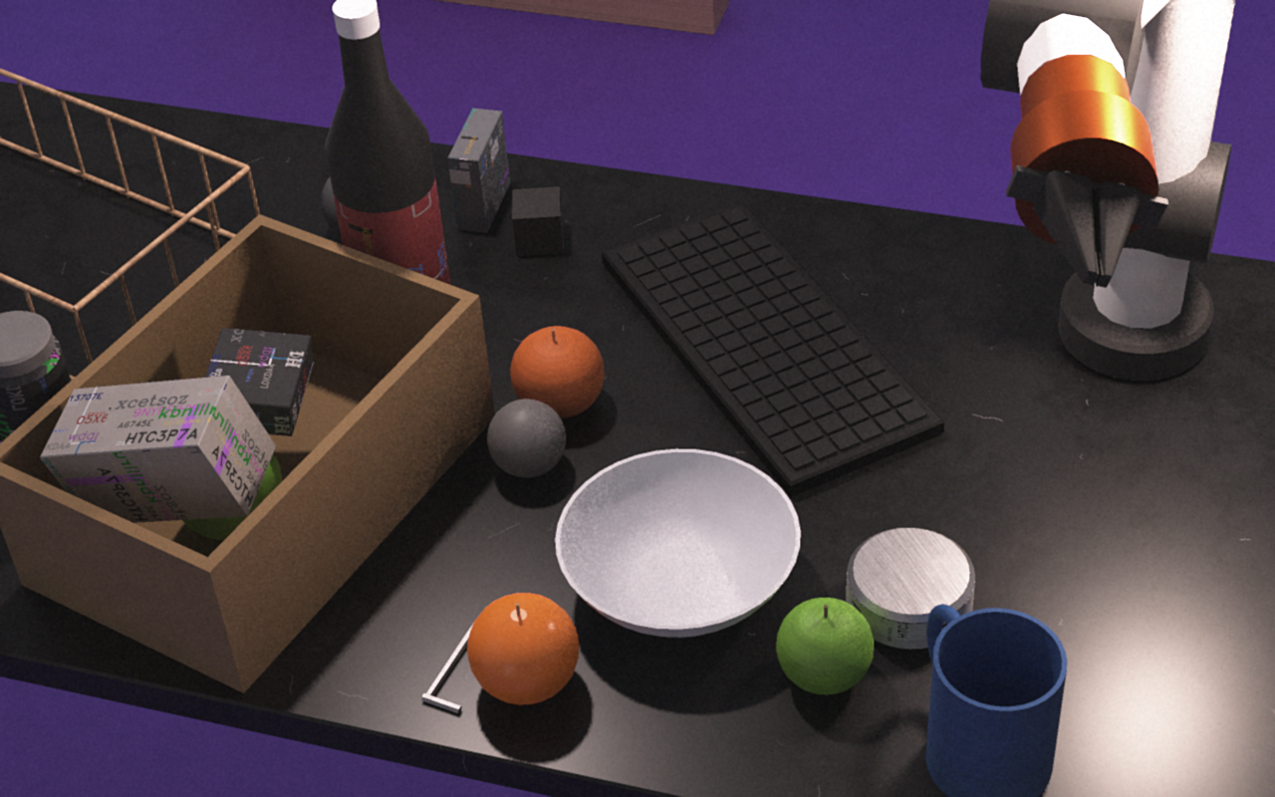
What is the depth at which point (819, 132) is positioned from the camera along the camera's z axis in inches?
130.13

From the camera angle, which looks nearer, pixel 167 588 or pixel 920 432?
pixel 167 588

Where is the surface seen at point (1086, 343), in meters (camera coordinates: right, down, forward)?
(0.335, -0.041, 1.576)

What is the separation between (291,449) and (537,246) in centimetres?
28.1

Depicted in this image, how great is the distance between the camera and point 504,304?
5.513ft

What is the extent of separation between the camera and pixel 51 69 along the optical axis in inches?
139.33

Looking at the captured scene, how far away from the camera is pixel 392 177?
4.959 ft

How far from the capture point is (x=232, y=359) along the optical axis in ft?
4.90

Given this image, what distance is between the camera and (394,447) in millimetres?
1471

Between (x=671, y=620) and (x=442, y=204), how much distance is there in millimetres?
506

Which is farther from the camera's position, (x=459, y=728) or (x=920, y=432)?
(x=920, y=432)

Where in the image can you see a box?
[161, 449]

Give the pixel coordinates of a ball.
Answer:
[526, 438]

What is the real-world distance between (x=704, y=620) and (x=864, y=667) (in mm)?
124

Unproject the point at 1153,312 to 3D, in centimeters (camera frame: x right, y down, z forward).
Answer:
(38.1, -6.4, 156.0)

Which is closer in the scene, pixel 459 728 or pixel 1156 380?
pixel 459 728

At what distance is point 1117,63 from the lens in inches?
52.07

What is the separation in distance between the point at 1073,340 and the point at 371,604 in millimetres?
560

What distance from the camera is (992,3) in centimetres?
135.4
